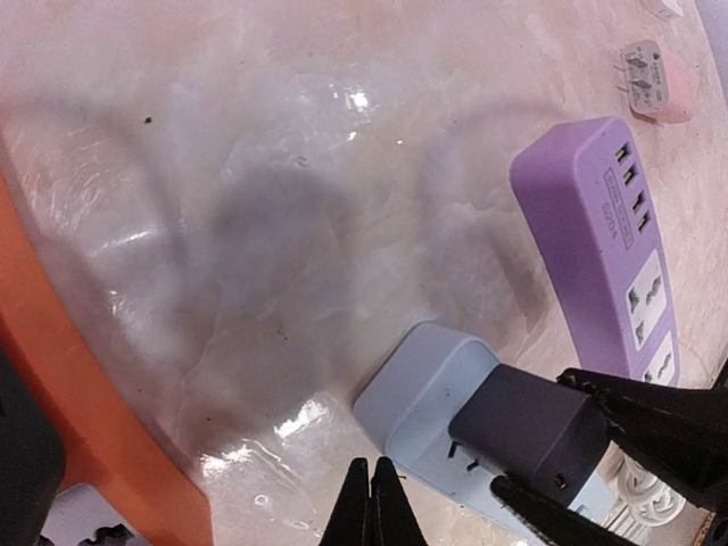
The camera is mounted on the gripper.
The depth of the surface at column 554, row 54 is 0.149 m.
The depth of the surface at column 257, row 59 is 0.101 m.
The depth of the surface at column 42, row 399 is 0.060 m.
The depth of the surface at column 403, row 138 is 0.123 m.
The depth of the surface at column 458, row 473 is 0.112 m.
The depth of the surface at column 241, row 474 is 0.113 m.
